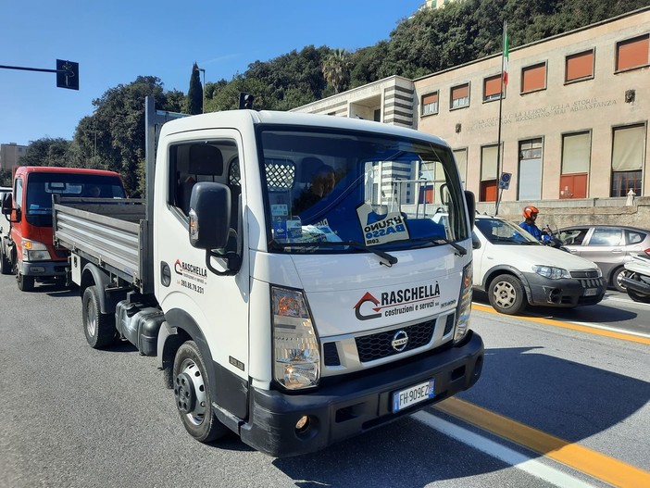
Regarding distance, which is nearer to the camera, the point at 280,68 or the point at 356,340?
the point at 356,340

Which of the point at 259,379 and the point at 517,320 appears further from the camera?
the point at 517,320

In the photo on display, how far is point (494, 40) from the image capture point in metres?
46.5

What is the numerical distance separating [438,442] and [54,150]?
8698 centimetres

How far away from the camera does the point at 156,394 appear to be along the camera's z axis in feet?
13.8

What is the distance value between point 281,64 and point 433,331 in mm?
77182

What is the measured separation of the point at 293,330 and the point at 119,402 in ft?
7.79

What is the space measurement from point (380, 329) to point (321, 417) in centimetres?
63

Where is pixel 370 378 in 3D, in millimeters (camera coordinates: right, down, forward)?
(270, 791, 2756)

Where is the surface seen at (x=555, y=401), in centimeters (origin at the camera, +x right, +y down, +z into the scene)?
(201, 137, 408)

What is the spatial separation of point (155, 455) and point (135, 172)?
56.1 m

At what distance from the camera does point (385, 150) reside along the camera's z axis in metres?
3.26

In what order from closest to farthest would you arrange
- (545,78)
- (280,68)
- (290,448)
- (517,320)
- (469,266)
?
(290,448), (469,266), (517,320), (545,78), (280,68)

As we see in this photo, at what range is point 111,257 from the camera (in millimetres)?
4750

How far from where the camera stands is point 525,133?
28.2 m

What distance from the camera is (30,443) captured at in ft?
10.9

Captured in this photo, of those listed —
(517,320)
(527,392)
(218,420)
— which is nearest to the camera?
(218,420)

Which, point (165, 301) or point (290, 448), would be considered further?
point (165, 301)

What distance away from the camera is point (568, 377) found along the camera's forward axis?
4688mm

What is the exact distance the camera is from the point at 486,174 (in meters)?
30.7

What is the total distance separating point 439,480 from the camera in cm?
286

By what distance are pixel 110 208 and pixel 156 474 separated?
521cm

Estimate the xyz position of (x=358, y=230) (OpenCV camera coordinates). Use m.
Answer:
(0.21, -0.09, 2.91)
